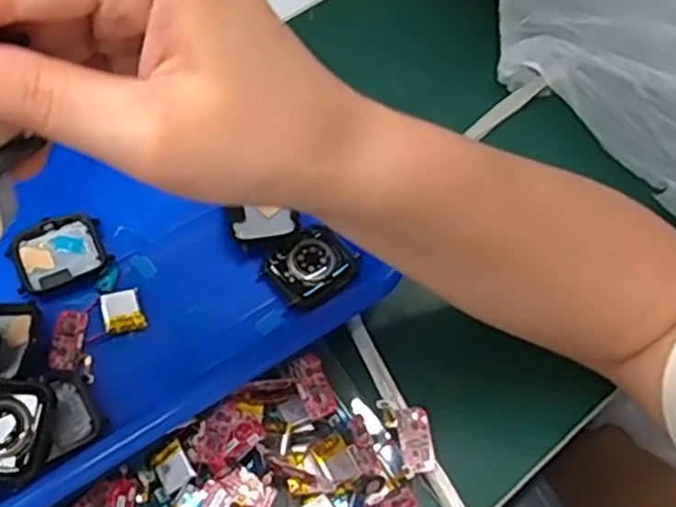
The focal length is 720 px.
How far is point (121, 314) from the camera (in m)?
0.35
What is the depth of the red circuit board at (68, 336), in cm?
34.4
